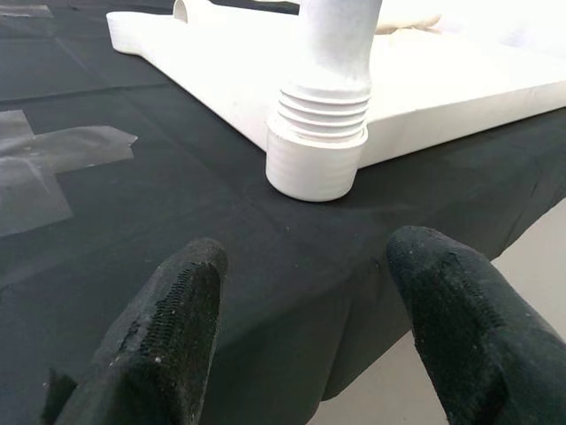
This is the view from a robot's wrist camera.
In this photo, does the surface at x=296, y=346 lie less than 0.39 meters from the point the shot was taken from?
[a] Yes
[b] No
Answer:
[a] Yes
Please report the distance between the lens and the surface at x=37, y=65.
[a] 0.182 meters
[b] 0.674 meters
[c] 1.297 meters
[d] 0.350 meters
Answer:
[d] 0.350 meters
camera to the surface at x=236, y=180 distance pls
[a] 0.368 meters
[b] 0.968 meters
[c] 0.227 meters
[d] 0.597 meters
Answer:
[c] 0.227 meters
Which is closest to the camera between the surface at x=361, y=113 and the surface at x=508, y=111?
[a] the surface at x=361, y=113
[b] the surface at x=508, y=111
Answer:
[a] the surface at x=361, y=113
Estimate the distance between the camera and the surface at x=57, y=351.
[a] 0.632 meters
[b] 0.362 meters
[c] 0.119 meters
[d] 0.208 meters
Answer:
[c] 0.119 meters
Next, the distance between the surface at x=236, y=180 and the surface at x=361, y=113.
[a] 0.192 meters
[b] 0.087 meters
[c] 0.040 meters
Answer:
[b] 0.087 meters
